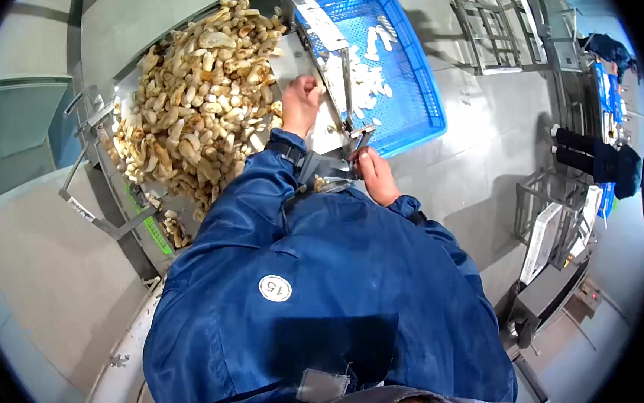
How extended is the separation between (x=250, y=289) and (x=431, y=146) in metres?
1.450

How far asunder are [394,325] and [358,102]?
713mm

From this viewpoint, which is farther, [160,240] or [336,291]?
[160,240]

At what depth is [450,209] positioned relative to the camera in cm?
148.0

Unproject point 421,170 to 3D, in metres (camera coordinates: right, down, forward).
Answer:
(0.654, -0.197, 1.385)

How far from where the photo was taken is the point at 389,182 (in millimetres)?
435

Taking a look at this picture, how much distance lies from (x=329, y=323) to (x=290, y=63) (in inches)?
19.88

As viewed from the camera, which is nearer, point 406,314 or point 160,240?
point 406,314

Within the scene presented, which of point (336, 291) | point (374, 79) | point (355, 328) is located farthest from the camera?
point (374, 79)

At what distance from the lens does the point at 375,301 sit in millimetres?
203

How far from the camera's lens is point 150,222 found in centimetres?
70.6

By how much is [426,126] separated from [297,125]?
1.942 feet

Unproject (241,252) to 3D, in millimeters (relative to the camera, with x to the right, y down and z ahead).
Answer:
(-94, 61, 254)

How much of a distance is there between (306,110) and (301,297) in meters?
0.337

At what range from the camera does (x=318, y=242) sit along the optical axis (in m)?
0.260

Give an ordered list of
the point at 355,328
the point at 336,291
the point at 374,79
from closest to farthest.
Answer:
1. the point at 355,328
2. the point at 336,291
3. the point at 374,79

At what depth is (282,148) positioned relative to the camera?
390 millimetres

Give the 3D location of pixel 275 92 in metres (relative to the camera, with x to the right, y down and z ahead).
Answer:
(-0.109, -0.259, 0.496)

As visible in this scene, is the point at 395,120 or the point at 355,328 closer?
the point at 355,328

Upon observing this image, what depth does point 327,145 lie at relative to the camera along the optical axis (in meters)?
0.530

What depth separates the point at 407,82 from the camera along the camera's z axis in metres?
0.712

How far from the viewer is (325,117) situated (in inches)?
20.10

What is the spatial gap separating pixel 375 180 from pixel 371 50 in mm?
553
